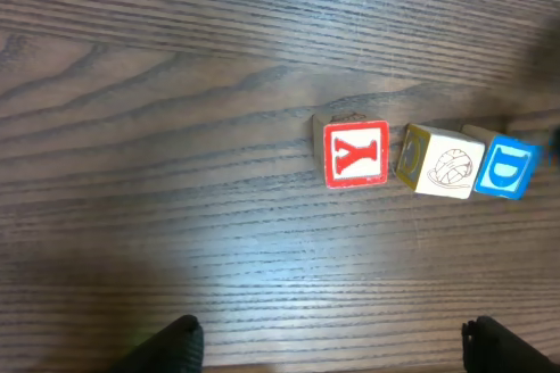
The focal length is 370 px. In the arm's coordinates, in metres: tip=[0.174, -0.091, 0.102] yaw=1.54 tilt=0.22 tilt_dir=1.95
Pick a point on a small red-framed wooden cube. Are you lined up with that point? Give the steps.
Small red-framed wooden cube: at (348, 134)
Where the gripper would land: (287, 192)
Error right in the picture ≈ 0.025 m
Error up in the picture ≈ 0.036 m
Picture right, in the arm's axes = (cos(yaw), sin(yaw)) = (cos(1.54), sin(1.54)) = (0.031, 1.000)
Picture up, in the arm's axes = (-sin(yaw), cos(yaw)) = (-1.000, 0.031)
Move = error right × picture right + error up × picture up = 0.025 × (0.031, 1.000) + 0.036 × (-1.000, 0.031) = (-0.035, 0.026) m
Target = tip + move = (0.174, -0.091) + (-0.035, 0.026) = (0.139, -0.065) m
Length of the move = √((-0.035)² + 0.026²) = 0.044 m
Lined up (within 0.02 m)? 0.044 ≥ 0.02, so no
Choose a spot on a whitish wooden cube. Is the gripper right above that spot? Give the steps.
Whitish wooden cube: at (442, 154)
Where the gripper would land: (287, 192)
Error right in the picture ≈ 0.071 m
Error up in the picture ≈ 0.026 m
Picture right, in the arm's axes = (cos(yaw), sin(yaw)) = (cos(1.54), sin(1.54)) = (0.031, 1.000)
Picture up, in the arm's axes = (-sin(yaw), cos(yaw)) = (-1.000, 0.031)
Move = error right × picture right + error up × picture up = 0.071 × (0.031, 1.000) + 0.026 × (-1.000, 0.031) = (-0.024, 0.072) m
Target = tip + move = (0.174, -0.091) + (-0.024, 0.072) = (0.150, -0.019) m
Length of the move = √((-0.024)² + 0.072²) = 0.076 m
Lined up (within 0.02 m)? 0.076 ≥ 0.02, so no
